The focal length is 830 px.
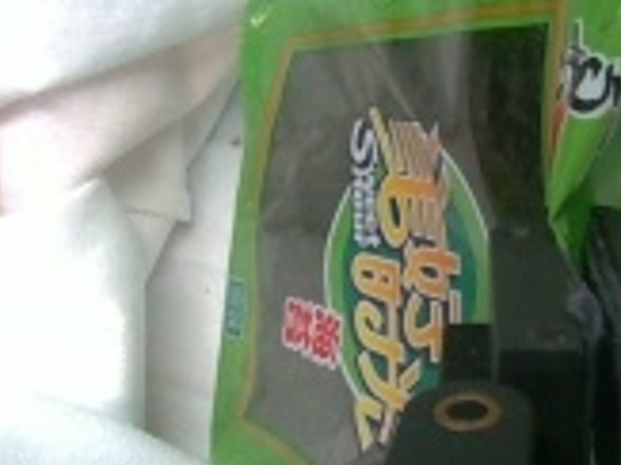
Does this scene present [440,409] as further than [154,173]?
No

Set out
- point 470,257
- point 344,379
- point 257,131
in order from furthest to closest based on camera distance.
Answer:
point 257,131, point 344,379, point 470,257

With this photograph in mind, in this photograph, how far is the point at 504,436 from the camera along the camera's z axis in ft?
0.220

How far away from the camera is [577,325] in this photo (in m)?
0.078

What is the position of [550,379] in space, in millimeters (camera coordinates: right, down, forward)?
(22, 14, 75)

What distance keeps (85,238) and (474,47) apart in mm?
121

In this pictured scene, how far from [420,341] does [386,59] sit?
4.9 centimetres

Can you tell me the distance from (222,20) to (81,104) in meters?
0.038

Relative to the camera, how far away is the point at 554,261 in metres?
0.091

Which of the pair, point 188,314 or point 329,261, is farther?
point 188,314

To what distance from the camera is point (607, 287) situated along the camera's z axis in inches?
3.33

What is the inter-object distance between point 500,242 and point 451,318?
29 millimetres

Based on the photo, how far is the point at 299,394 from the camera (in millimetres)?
173

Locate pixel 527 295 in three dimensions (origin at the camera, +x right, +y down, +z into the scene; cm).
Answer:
(2.3, 0.7, 8.5)

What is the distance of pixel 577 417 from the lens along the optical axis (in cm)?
7.6

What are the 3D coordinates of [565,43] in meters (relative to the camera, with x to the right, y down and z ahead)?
(0.031, -0.023, 0.098)

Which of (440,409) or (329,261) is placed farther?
(329,261)

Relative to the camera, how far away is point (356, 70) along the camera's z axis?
0.155m

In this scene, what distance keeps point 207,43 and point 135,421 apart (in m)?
0.093

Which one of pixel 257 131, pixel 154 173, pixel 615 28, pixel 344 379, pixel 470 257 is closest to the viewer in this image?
pixel 615 28

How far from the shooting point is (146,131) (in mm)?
226

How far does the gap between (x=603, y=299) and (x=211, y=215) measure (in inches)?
6.80

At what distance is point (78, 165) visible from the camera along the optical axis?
21.4 centimetres
